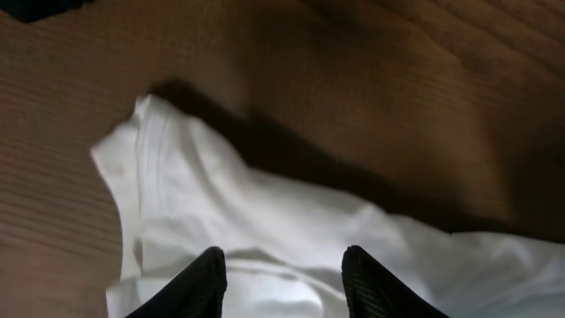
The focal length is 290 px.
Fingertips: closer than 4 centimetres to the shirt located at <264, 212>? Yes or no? no
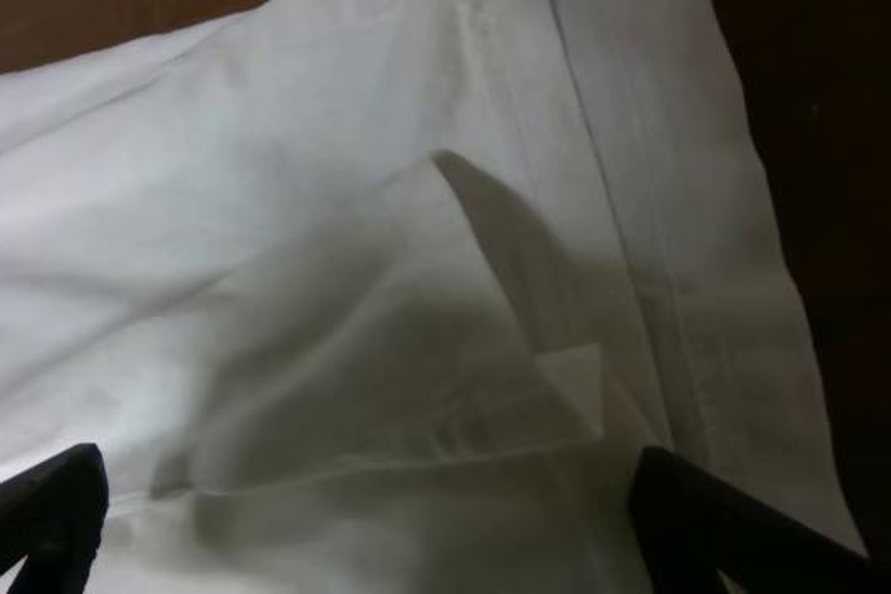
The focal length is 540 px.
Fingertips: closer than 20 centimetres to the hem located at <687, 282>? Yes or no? yes
